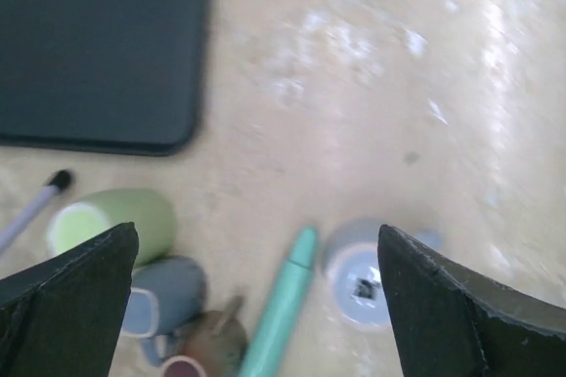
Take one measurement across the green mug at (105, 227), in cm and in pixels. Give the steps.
Physical size ≈ 11.5 cm
Opposite edges: (49, 227), (175, 227)
Size in the image = 175 - 49 = 126 px
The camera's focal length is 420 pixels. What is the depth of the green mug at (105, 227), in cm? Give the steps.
Distance from the camera = focal length · physical size / size in the image = 420 · 11.5 / 126 = 38.3 cm
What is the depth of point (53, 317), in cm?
9.2
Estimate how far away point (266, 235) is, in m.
0.419
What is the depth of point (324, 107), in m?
0.415
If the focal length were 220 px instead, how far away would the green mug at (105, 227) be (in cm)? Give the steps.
Distance from the camera = focal length · physical size / size in the image = 220 · 11.5 / 126 = 20.1 cm
